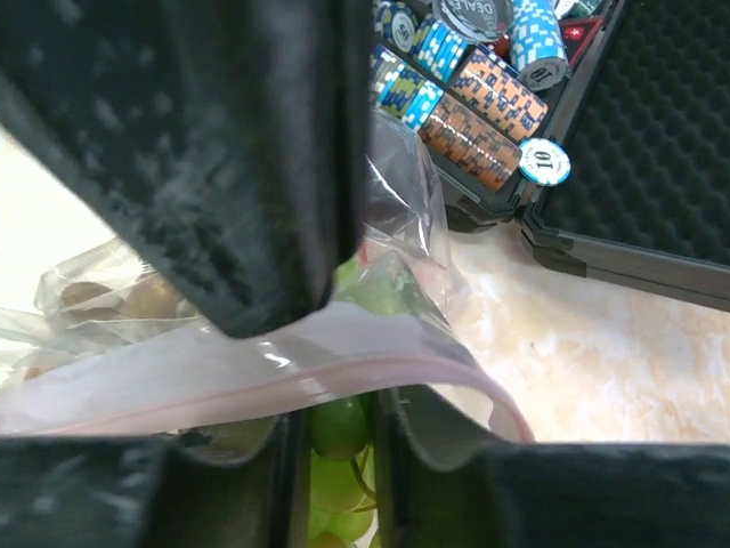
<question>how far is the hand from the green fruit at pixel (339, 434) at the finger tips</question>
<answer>3.8 centimeters</answer>
